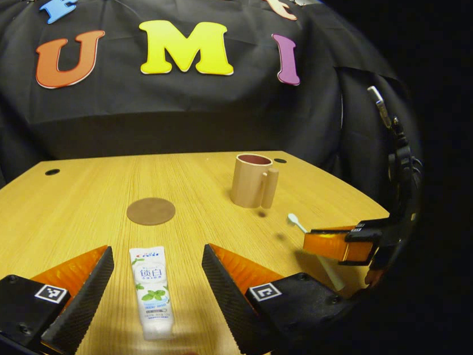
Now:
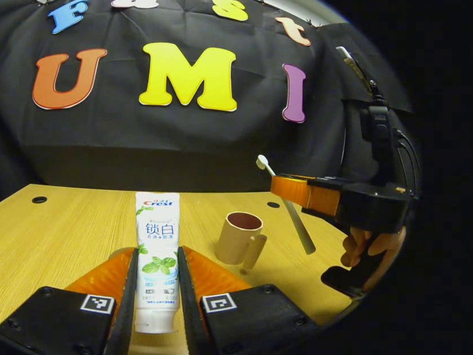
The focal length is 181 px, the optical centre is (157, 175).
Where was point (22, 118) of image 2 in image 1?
[28, 99]
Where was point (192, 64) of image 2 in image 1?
[186, 36]
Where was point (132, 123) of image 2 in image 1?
[136, 90]
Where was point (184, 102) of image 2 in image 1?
[183, 69]
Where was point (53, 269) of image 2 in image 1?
[74, 224]
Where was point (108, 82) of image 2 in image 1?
[109, 58]
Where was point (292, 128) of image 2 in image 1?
[290, 91]
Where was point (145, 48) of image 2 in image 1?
[141, 26]
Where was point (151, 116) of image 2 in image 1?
[154, 83]
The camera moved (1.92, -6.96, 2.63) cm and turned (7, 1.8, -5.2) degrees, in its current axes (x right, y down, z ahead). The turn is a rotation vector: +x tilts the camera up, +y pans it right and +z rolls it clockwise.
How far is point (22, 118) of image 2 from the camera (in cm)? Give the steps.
Same point in image 1: (28, 99)
Lens distortion: too large to triangulate
Depth ≈ 49.9 cm
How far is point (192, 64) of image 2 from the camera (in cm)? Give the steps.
Same point in image 1: (186, 36)
Lens distortion: too large to triangulate
Depth ≈ 52.1 cm
